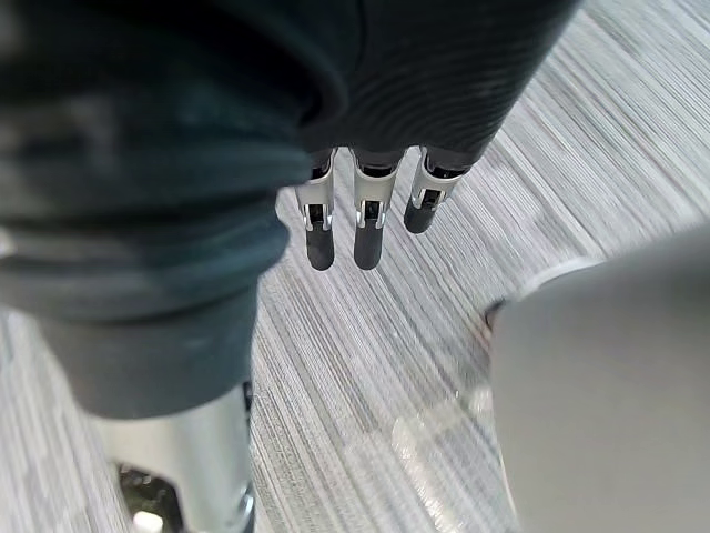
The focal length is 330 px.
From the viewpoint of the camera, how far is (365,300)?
1.820 ft

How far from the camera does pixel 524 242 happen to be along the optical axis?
0.489m

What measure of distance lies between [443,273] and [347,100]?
1.579 ft

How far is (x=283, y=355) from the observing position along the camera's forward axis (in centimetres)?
59.5

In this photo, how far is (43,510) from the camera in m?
0.765

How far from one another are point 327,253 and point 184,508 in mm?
123

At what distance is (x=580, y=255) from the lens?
18.19 inches

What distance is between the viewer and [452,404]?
0.485m

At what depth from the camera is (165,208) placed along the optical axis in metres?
0.044

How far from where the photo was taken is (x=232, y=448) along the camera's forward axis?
0.061 metres

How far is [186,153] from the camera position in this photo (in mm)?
43

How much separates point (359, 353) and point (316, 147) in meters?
0.495

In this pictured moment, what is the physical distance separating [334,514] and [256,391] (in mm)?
234

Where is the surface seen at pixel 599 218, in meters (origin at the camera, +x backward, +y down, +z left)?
(-0.462, -0.083, -0.351)

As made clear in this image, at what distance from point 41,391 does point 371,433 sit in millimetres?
863

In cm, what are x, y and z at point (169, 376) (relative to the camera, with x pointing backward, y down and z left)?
(-4.9, 1.5, 2.6)

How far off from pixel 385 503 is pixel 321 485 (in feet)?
0.347

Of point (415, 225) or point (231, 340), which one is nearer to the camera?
point (231, 340)

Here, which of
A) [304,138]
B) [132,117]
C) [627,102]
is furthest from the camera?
[627,102]

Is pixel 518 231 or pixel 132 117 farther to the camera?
pixel 518 231

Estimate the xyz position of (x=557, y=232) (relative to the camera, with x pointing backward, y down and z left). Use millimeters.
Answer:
(-477, -65, -302)

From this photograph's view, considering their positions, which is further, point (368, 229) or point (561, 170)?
point (561, 170)

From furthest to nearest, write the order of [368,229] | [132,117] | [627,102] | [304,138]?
[627,102] → [368,229] → [304,138] → [132,117]
